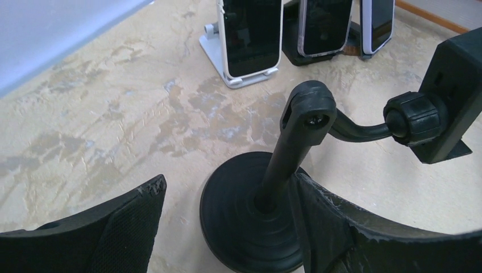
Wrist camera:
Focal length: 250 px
Q1. Give the distance from the end effector fingertips to the phone stand seen at (210, 41). Report lengths in centimeters. A rough figure will do. Digits only.
A1. 26

Q2. Please check if the fingers are aligned to the black holder seen at (256, 220) within 4cm. Reply YES or NO.
A2. NO

Q3. Please report the distance between the lens and the black holder seen at (256, 220). Report lengths in centimeters. A rough figure will do. Digits only.
A3. 21

